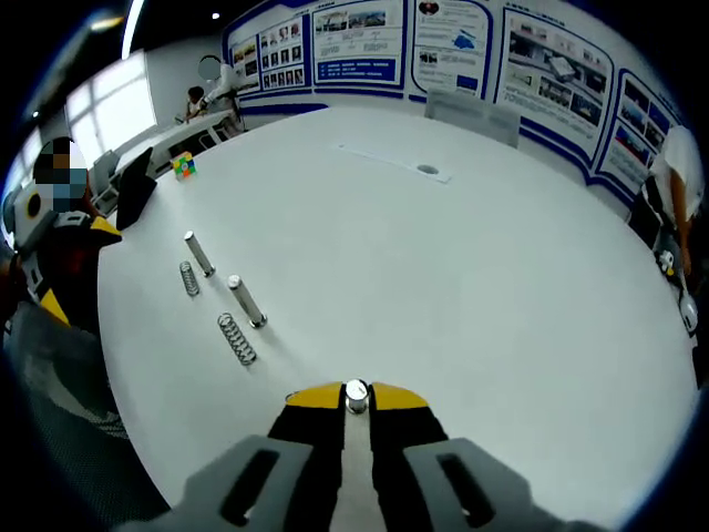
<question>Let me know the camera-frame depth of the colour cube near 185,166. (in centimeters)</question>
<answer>~42.7 centimeters</answer>
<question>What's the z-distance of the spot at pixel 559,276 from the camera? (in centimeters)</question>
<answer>~23.6 centimeters</answer>
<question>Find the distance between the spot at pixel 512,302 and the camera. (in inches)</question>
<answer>~8.3 inches</answer>
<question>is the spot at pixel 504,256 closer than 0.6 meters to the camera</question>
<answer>yes</answer>
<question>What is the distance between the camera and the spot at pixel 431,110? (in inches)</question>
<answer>~31.1 inches</answer>
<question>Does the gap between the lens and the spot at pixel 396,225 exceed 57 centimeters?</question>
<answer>no</answer>
